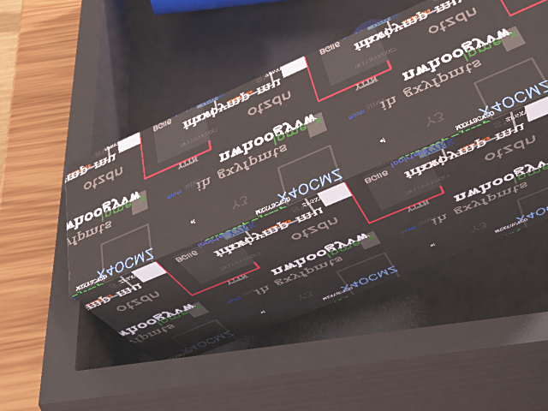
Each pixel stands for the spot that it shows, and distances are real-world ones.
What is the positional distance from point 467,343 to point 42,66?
360 mm

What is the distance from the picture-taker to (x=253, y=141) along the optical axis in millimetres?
298

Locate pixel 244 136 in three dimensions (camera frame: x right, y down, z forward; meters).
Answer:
(-0.011, -0.025, 0.301)

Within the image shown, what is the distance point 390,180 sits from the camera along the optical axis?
27.6cm

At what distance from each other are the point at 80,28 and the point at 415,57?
0.669ft

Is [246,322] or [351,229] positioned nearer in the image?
[351,229]

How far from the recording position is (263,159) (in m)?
0.291

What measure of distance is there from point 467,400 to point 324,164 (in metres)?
0.101

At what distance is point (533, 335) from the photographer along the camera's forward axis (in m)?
0.274

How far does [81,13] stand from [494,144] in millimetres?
250

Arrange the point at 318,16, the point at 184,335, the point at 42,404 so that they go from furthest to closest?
the point at 318,16
the point at 184,335
the point at 42,404

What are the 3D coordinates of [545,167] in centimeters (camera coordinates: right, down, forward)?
(9.5, -1.3, 28.7)

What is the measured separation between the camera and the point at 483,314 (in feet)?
1.208

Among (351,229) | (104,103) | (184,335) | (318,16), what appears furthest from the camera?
(318,16)

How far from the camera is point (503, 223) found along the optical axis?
1.016 ft

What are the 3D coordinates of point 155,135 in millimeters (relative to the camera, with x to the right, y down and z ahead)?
(-47, -27, 321)

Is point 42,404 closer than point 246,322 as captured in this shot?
Yes

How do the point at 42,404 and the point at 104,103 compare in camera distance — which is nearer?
the point at 42,404

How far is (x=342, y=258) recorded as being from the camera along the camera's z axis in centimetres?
30.7

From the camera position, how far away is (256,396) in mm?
278

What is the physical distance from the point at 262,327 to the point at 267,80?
0.101 meters

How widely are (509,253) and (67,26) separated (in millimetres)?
338

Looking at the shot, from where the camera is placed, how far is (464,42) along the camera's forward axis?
28.3 cm
